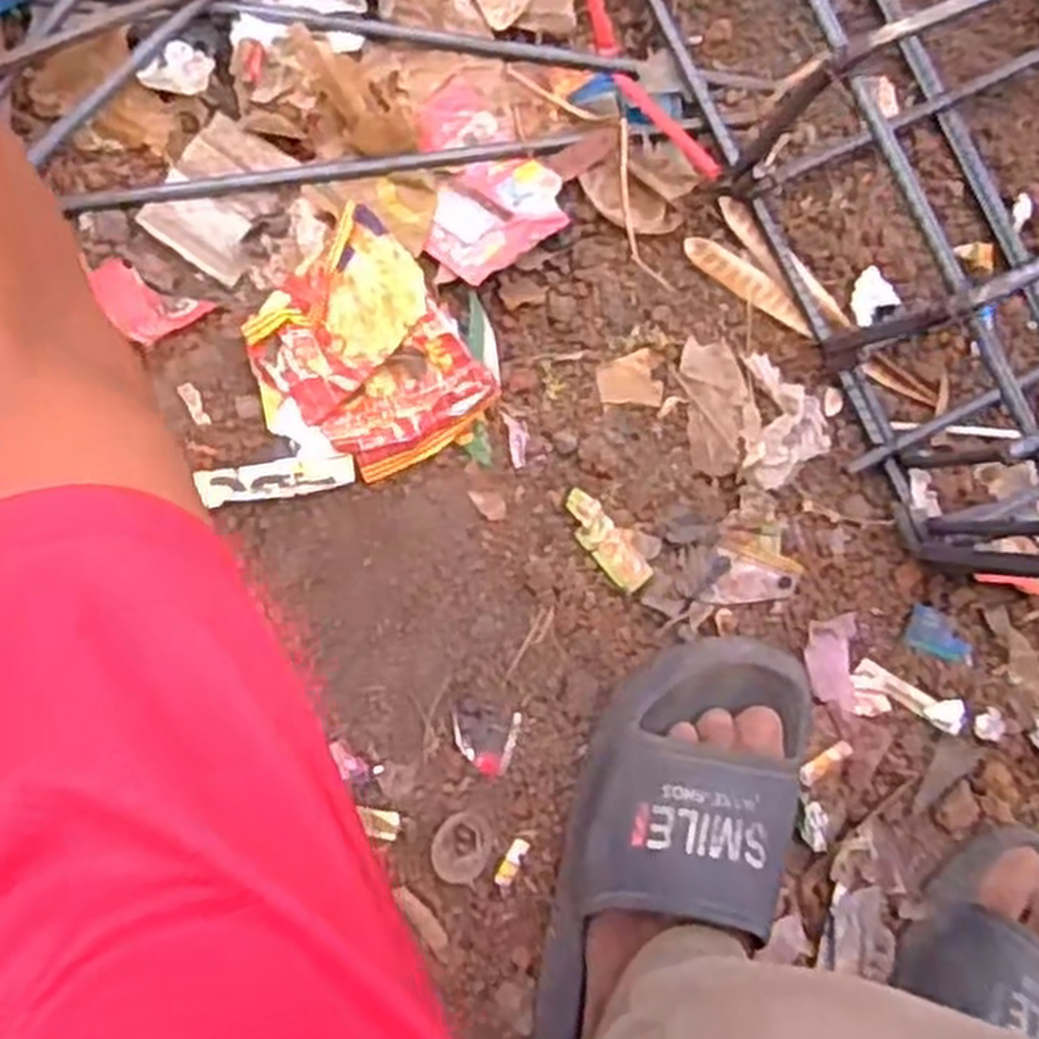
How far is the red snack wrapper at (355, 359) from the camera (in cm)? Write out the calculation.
Edges: (291, 273), (460, 442)
Real size ≈ 12.6 cm
Size in the image = √((460 − 291)² + (442 − 273)²) = 239 px
Focal length ≈ 1040 px
Distance = focal length × real size ÷ size in the image = 1040 × 12.6 ÷ 239 = 54.8 cm
